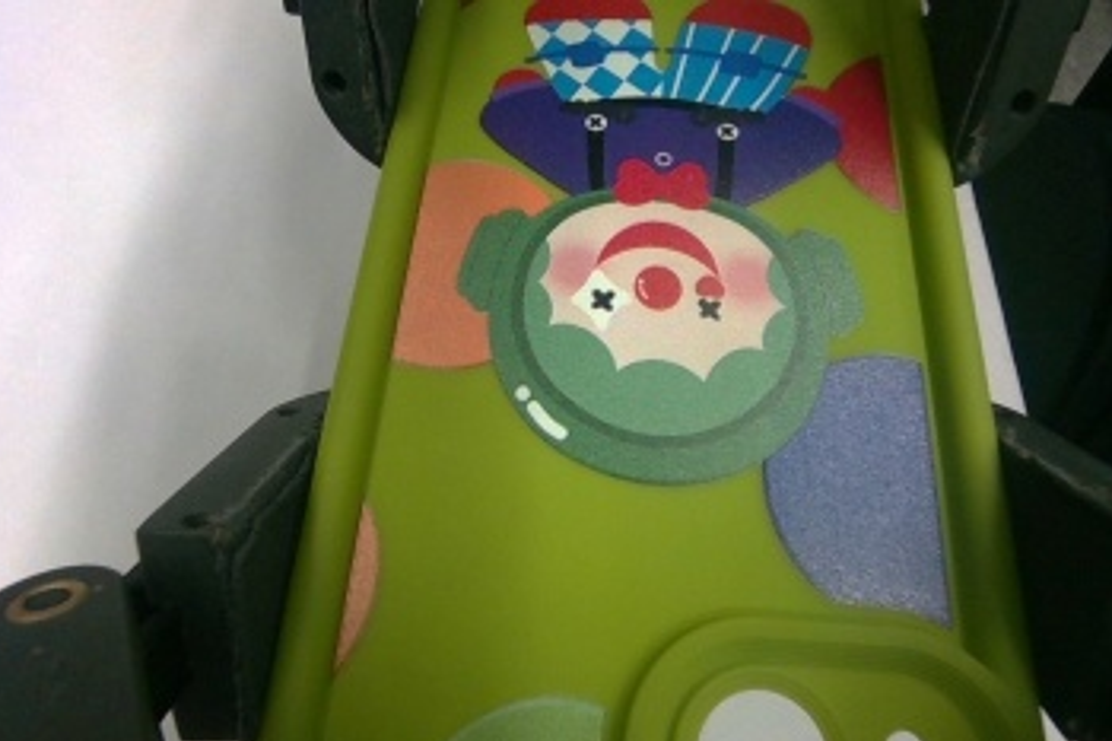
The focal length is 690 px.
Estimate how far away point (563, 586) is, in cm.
6.7
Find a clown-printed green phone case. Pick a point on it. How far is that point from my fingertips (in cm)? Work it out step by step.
Where the fingertips would meet: pixel (630, 427), depth ≈ 11.4 cm
Clown-printed green phone case: pixel (659, 548), depth ≈ 6.9 cm
Ahead = object depth - fingertip depth = 6.9 - 11.4 = -4.5 cm
Right of the fingertips ≈ -0.1 cm
Down from the fingertips ≈ 0.9 cm
Distance = √(ahead² + right² + down²) = √((-4.5)² + (-0.1)² + 0.9²) = 4.6 cm
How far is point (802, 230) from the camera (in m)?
0.08
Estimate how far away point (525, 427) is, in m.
0.07
